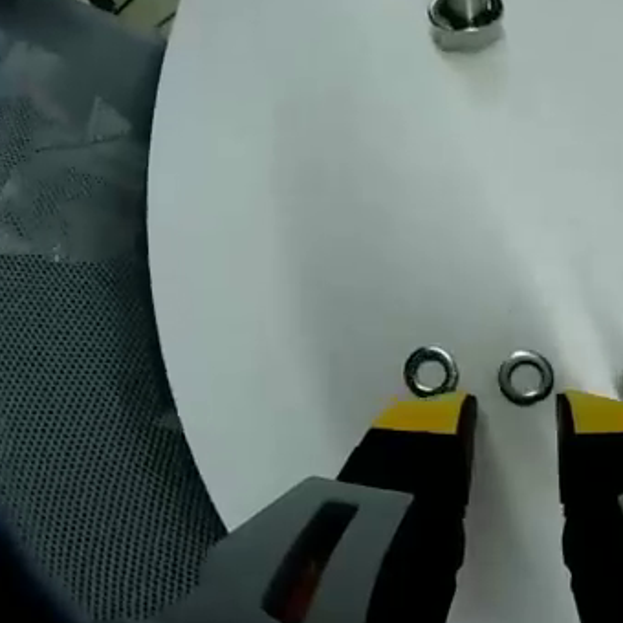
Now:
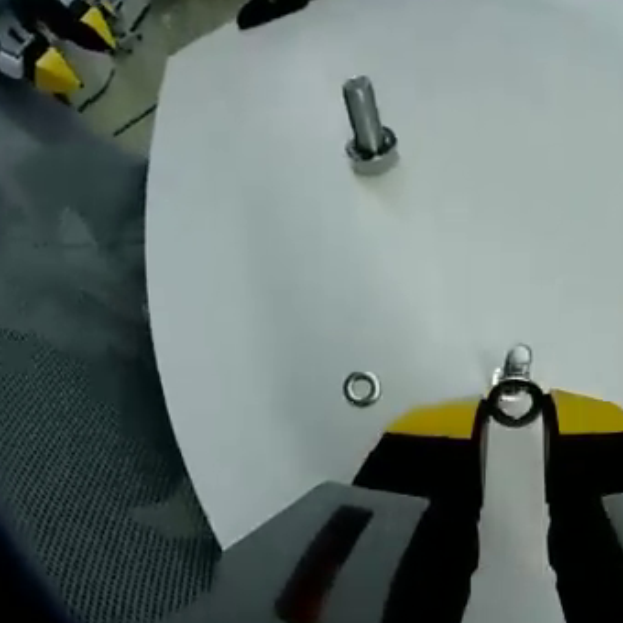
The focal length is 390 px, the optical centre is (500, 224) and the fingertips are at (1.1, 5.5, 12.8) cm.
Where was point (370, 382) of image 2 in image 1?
[443, 364]
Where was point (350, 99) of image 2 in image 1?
out of view
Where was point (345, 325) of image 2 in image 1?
[414, 269]
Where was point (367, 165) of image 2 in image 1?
[458, 37]
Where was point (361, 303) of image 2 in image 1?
[439, 239]
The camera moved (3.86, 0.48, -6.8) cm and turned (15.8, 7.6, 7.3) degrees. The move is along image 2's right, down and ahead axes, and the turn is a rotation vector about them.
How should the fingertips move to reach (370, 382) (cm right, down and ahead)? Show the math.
In image 1: (443, 364)
Lens distortion: too large to triangulate
Estimated depth ≈ 18.0 cm
Right of the camera ≈ -6.6 cm
Down from the camera ≈ 8.1 cm
From the fingertips = (right, down, depth) - fingertips = (-6.6, 8.1, 18.0) - (1.1, 5.5, 12.8) = (-7.7, 2.6, 5.2) cm
Would the fingertips close on that exact spot? no
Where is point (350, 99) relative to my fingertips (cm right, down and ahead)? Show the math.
In image 1: out of view, so can't triangulate
Estimated depth ≈ 21.6 cm
Right of the camera ≈ -9.1 cm
Down from the camera ≈ -7.6 cm
From the fingertips = (right, down, depth) - fingertips = (-9.1, -7.6, 21.6) - (1.1, 5.5, 12.8) = (-10.2, -13.1, 8.8) cm
Would the fingertips close on that exact spot? no
